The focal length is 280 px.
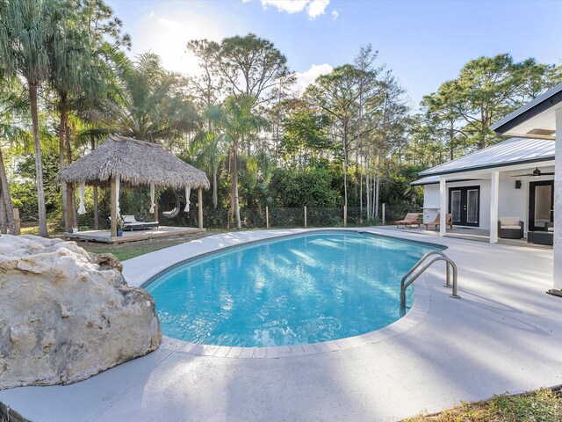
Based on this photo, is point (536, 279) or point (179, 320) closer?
point (179, 320)

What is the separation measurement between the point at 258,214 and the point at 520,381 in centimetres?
1572

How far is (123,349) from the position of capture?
294 cm

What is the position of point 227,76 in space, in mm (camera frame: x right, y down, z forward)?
(-4358, -10984, 23359)

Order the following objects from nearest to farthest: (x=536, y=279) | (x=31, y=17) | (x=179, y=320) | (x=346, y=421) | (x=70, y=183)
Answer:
1. (x=346, y=421)
2. (x=179, y=320)
3. (x=536, y=279)
4. (x=31, y=17)
5. (x=70, y=183)

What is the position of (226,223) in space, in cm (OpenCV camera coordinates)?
(-329, 78, 1734)

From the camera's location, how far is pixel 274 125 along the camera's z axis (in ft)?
82.1

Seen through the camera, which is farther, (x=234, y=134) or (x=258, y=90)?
(x=258, y=90)

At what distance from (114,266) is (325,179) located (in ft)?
55.2

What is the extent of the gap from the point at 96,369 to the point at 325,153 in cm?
2262

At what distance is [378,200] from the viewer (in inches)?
803

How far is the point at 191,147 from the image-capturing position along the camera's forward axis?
15898 millimetres

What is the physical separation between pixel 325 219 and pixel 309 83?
1077 cm

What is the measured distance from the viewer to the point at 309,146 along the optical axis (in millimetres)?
22828

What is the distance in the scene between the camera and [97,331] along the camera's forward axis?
9.34ft

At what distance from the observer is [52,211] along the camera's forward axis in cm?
1945

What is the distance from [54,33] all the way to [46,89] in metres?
2.58

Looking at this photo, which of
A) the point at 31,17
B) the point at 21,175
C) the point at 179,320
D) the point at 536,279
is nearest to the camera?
the point at 179,320

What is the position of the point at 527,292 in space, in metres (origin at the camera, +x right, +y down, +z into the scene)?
(4.29, 1.41, 4.96)

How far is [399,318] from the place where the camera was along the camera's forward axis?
4.31 m

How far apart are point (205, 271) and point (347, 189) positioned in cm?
1537

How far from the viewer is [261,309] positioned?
536cm

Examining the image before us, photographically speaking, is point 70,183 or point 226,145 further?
point 226,145
